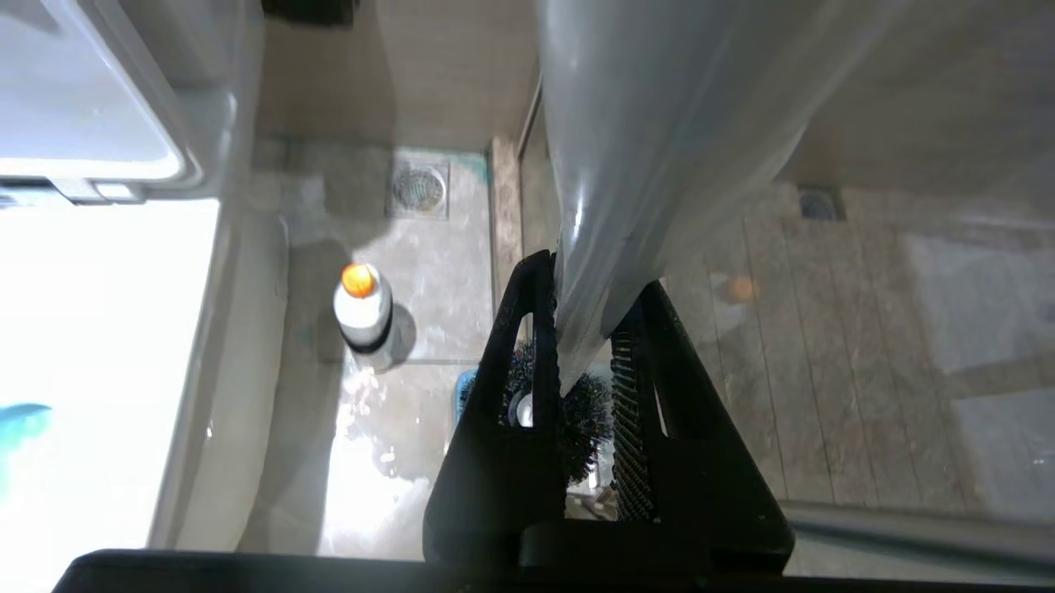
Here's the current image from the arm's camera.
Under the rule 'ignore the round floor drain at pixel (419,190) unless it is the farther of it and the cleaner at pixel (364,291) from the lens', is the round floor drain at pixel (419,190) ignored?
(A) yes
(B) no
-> (B) no
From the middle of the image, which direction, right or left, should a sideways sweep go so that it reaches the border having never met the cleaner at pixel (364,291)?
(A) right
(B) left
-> (A) right
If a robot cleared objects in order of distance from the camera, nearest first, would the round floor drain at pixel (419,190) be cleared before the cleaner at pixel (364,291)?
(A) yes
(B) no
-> (B) no
